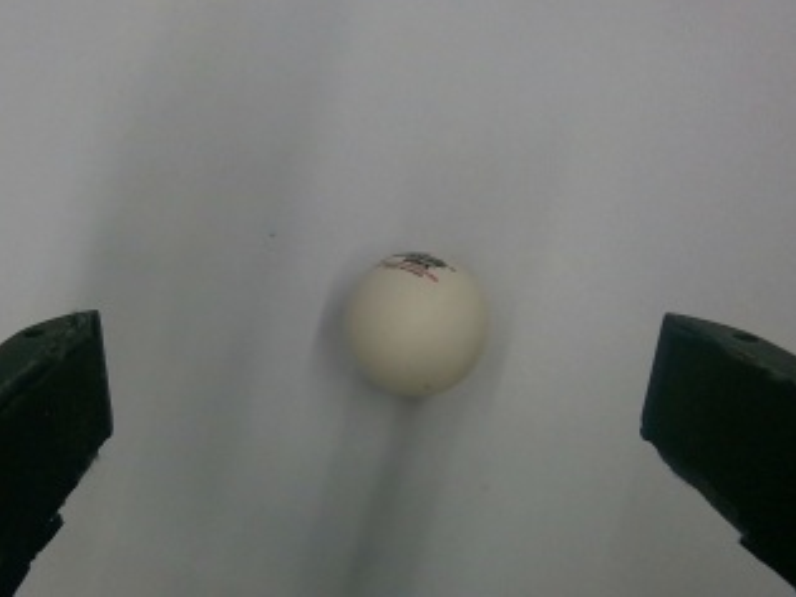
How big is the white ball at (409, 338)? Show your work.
Actual size ≈ 3.8 cm
Edge pixels: (384, 389), (447, 263)
Apparent size = sqrt((447 - 384)^2 + (389 - 263)^2) = 141 px
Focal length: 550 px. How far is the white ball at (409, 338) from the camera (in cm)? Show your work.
Depth = focal length * actual size / apparent size = 550 * 3.8 / 141 = 14.8 cm
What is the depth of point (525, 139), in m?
0.176
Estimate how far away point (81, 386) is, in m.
0.077
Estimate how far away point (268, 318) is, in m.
0.187
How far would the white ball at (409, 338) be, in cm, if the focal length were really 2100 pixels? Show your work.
Depth = focal length * actual size / apparent size = 2100 * 3.8 / 141 = 56.6 cm
